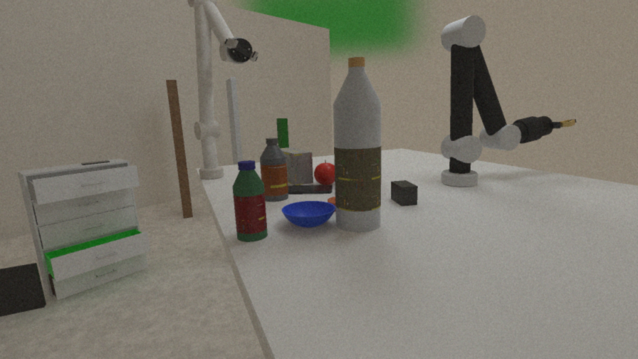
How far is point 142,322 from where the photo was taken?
71.11 inches

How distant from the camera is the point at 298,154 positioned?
98.5 centimetres

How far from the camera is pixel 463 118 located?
0.89 metres

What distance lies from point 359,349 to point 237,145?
2.03 meters

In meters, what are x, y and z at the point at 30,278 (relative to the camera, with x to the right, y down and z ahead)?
(-1.669, 0.576, 1.924)

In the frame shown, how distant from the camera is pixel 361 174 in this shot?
59.0 centimetres

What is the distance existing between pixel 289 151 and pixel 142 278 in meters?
1.85

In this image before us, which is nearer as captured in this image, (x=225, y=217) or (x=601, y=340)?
(x=601, y=340)

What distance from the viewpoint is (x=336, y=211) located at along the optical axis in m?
0.64

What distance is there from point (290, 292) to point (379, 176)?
0.28 metres

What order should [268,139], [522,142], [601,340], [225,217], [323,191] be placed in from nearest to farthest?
[601,340] → [225,217] → [268,139] → [323,191] → [522,142]

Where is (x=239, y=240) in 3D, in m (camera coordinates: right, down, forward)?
(-0.142, 0.109, 0.594)

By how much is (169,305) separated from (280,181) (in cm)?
155.8

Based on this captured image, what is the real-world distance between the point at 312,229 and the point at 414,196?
26.7cm

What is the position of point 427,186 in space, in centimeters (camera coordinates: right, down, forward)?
(30.4, 2.1, 92.8)

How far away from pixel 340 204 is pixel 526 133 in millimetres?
686

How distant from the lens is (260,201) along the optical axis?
584 mm

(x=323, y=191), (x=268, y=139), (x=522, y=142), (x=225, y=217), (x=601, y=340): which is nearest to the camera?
(x=601, y=340)

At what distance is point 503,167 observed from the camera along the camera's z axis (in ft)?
3.83

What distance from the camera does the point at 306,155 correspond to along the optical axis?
1.00 m

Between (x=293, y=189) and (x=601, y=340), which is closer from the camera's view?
(x=601, y=340)

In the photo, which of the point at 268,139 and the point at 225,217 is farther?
the point at 268,139

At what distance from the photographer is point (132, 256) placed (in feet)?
7.34
